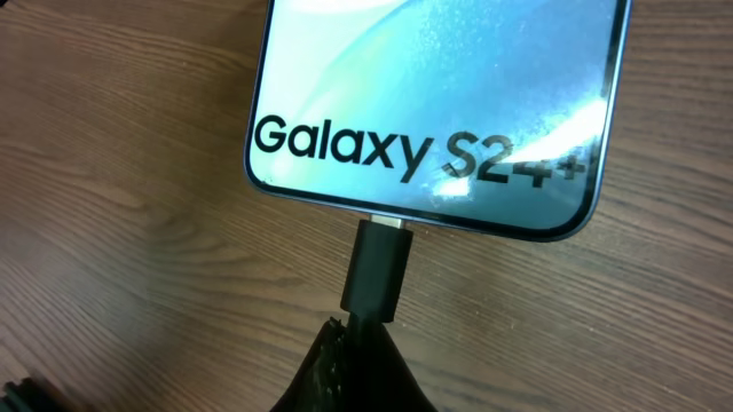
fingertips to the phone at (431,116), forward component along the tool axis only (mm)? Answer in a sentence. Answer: Along where the gripper points, the separation between its tips and the phone at (431,116) is 7 mm.
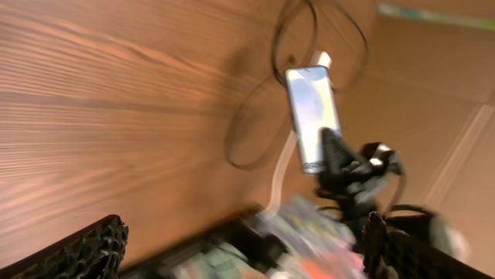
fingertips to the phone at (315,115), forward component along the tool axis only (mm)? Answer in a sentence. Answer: Along where the gripper points, the separation between its tips and the phone at (315,115) is 282 mm.
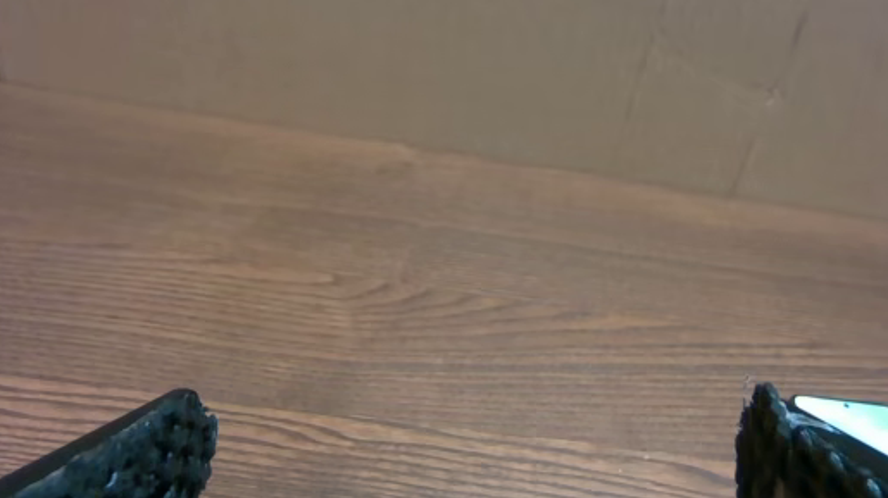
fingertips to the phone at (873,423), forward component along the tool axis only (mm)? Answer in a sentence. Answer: Along where the gripper points, the separation between its tips and the phone at (873,423) is 185 mm.
